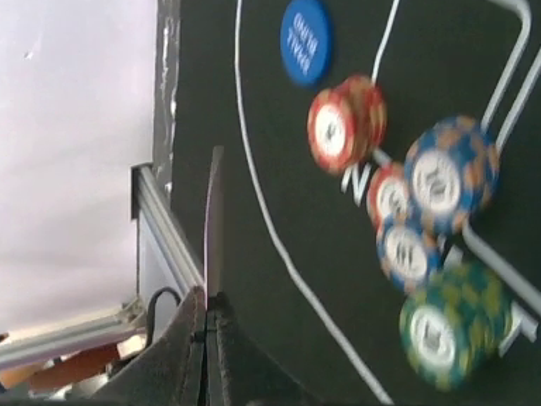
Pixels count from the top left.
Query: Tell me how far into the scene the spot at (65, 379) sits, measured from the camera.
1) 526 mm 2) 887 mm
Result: 2) 887 mm
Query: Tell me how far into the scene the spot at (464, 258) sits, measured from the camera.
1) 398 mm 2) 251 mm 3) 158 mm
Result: 2) 251 mm
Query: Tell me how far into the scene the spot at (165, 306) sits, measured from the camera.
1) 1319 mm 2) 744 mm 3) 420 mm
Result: 2) 744 mm
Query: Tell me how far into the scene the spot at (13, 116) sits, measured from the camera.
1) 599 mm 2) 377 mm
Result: 1) 599 mm
